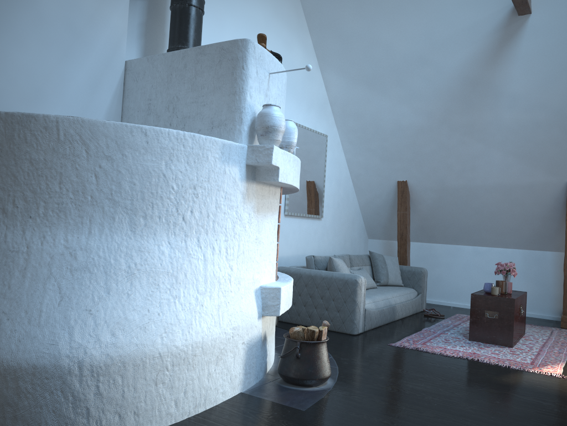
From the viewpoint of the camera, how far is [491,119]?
6141 millimetres

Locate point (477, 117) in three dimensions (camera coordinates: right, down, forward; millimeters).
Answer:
(2451, -1203, 6220)

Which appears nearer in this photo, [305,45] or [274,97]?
[274,97]

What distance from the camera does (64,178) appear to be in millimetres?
2613

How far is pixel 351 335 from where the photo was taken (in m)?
5.03

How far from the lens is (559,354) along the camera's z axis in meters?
4.74

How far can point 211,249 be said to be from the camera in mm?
2983

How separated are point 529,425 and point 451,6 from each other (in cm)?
449

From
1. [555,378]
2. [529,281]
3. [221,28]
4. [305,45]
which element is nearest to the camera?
[555,378]

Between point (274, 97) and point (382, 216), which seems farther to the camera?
point (382, 216)

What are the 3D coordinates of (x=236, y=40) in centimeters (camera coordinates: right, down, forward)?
(-31, -115, 329)

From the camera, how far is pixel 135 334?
8.02ft

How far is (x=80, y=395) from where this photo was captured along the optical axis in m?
2.24

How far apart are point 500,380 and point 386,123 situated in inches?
159

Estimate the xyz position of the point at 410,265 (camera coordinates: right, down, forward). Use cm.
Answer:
(207, 85, 801)

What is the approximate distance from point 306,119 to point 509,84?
8.18 feet

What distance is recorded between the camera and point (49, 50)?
3.35 meters

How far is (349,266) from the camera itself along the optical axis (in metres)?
6.30

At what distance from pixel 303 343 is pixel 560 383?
2.08 meters

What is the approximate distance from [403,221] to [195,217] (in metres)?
5.06

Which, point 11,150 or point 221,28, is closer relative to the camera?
point 11,150

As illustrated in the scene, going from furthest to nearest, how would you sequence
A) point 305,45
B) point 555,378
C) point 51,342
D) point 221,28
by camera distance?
point 305,45
point 221,28
point 555,378
point 51,342

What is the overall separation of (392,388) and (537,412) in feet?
2.95
